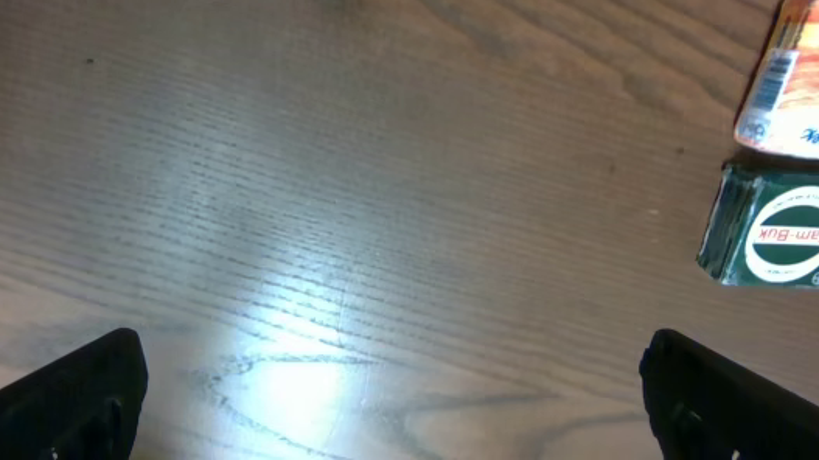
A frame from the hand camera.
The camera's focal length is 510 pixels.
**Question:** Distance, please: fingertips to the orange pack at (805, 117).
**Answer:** Approximately 10.1 inches.

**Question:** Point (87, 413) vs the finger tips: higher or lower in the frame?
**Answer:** Lower.

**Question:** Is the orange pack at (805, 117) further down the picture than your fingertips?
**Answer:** No.

